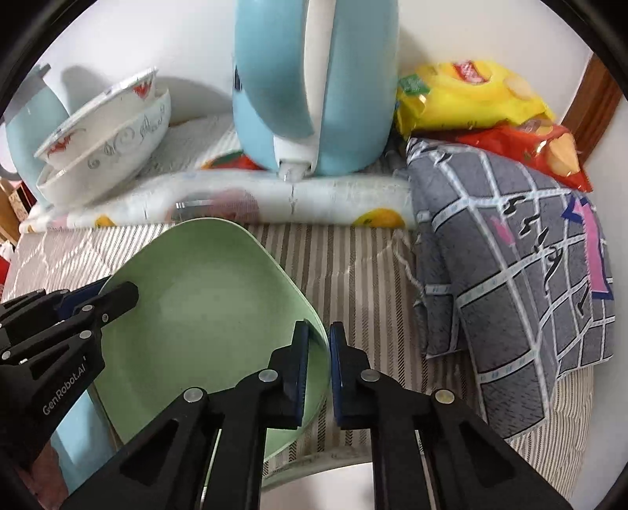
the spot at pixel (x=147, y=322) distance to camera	13 cm
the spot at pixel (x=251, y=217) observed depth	16 cm
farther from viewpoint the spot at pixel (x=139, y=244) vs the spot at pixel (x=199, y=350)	the spot at pixel (x=139, y=244)
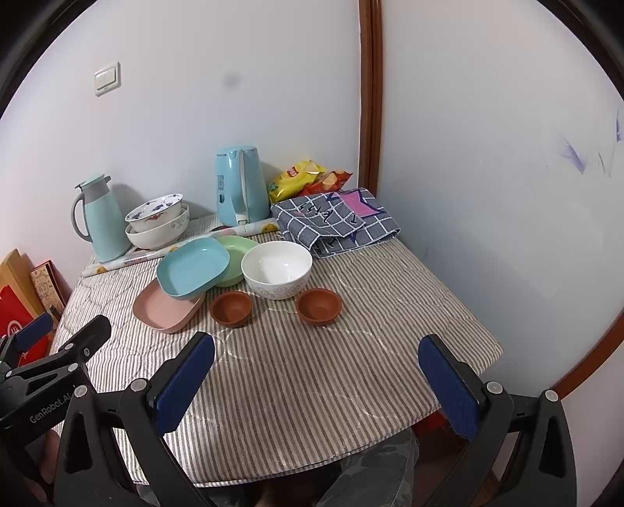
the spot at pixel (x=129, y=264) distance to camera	48 cm
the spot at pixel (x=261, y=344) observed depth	34 cm
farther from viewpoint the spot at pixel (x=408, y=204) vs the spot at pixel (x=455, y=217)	the spot at pixel (x=408, y=204)
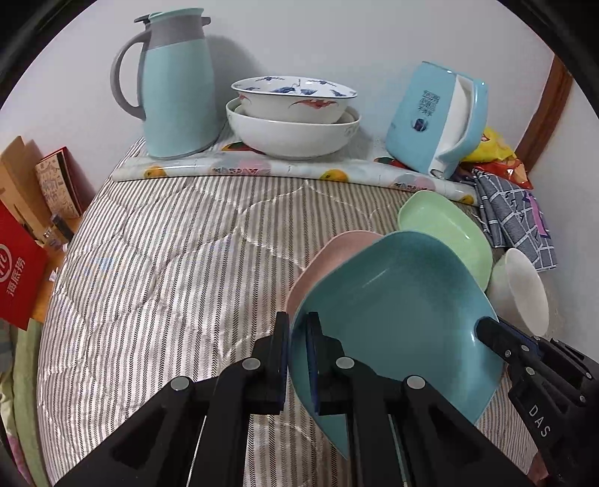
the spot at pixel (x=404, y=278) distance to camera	15 cm
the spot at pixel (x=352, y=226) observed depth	25 cm
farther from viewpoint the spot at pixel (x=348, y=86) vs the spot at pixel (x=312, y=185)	the spot at pixel (x=348, y=86)
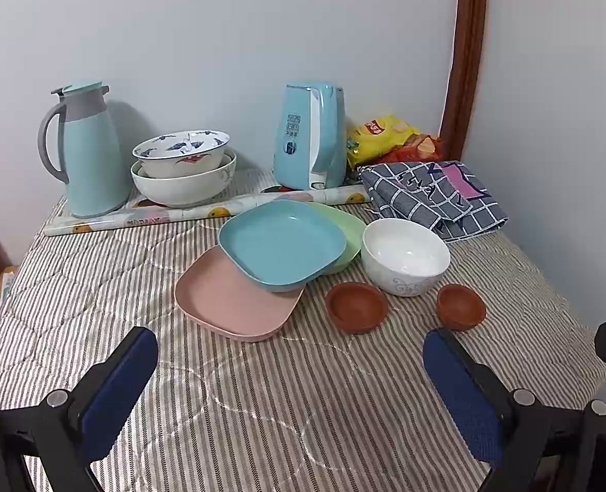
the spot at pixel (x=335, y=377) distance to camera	30 cm
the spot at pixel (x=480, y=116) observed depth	68 cm
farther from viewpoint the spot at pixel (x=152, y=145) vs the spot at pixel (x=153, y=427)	the spot at pixel (x=152, y=145)
